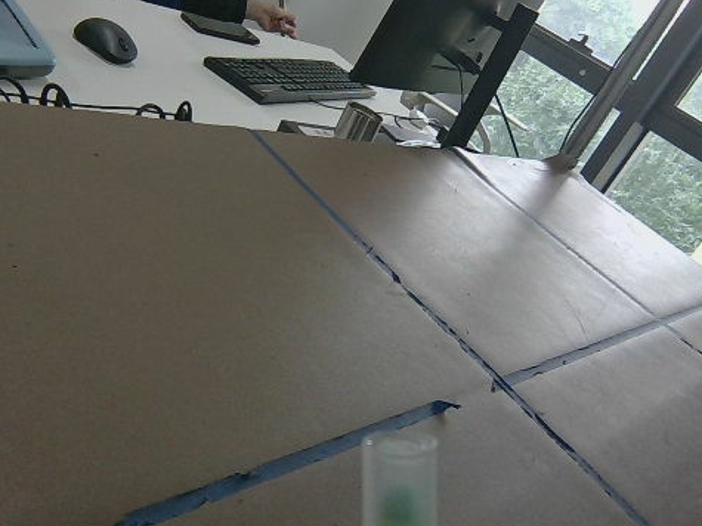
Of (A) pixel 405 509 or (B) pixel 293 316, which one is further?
(B) pixel 293 316

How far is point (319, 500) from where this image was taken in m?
0.38

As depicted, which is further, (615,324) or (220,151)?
(615,324)

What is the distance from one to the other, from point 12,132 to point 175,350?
0.25 meters

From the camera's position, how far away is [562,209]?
43.19 inches

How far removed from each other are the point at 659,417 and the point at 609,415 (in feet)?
0.25

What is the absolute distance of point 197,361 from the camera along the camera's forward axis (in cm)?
42.5

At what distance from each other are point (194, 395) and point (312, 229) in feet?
0.88

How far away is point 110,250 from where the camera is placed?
47.5 centimetres

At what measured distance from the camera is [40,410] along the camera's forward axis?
34.5 cm

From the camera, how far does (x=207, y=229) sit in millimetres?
556

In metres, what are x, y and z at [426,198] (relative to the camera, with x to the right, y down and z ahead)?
(0.093, -0.080, 0.849)

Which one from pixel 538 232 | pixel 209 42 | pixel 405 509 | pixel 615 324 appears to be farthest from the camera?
pixel 209 42

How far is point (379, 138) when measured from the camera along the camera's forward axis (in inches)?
42.50

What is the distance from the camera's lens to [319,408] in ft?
1.45

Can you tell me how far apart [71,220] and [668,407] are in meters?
0.57

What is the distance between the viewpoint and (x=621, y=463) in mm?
552

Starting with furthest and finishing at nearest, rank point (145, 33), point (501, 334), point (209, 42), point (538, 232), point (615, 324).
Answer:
1. point (209, 42)
2. point (145, 33)
3. point (538, 232)
4. point (615, 324)
5. point (501, 334)

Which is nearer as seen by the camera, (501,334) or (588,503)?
(588,503)

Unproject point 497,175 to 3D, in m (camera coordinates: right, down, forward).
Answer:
(0.233, -0.140, 1.089)

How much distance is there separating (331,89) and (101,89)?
560 mm

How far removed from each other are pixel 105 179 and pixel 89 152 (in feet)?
0.13

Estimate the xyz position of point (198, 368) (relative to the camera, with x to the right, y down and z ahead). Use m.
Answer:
(-0.092, 0.064, 0.421)
